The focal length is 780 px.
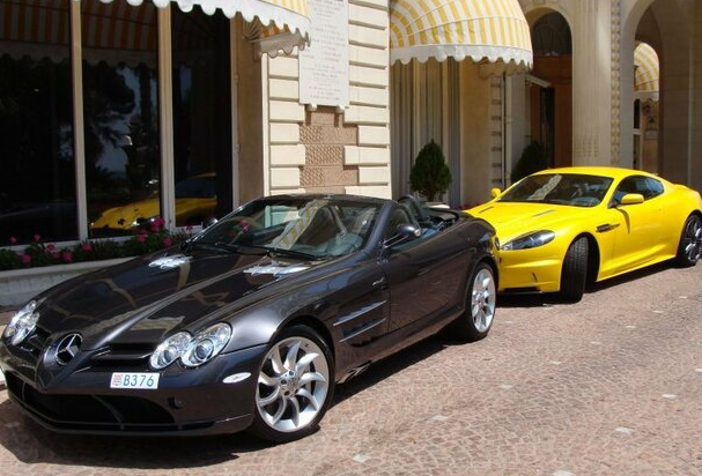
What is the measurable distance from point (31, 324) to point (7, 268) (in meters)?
3.79

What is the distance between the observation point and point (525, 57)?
44.5 ft

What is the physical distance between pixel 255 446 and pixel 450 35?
950 centimetres

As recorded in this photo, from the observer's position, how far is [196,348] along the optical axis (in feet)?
13.4

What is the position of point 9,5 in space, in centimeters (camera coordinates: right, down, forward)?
(-377, -257, 867)

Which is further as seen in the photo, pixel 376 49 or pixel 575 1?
pixel 575 1

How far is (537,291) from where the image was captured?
844cm

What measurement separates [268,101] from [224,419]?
23.6 feet

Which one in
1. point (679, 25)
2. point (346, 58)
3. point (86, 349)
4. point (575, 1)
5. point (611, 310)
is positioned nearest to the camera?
point (86, 349)

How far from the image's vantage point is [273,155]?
1076 centimetres

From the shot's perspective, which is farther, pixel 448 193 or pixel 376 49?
pixel 448 193

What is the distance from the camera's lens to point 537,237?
8.27 meters

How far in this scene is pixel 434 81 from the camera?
1527cm

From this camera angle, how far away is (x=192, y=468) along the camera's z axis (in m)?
4.11

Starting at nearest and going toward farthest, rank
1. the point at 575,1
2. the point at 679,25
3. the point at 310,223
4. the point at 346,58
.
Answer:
the point at 310,223, the point at 346,58, the point at 575,1, the point at 679,25

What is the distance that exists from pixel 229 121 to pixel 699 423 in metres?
7.63

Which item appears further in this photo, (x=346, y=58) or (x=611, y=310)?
(x=346, y=58)

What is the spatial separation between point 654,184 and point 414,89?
5654mm

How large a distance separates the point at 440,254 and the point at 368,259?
960 millimetres

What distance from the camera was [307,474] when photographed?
4015 mm

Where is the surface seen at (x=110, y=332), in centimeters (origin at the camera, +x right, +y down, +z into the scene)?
(-130, 51, 424)

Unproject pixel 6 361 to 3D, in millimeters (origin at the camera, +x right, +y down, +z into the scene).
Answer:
(-2021, 722, 4605)

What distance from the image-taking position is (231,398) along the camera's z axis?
160 inches
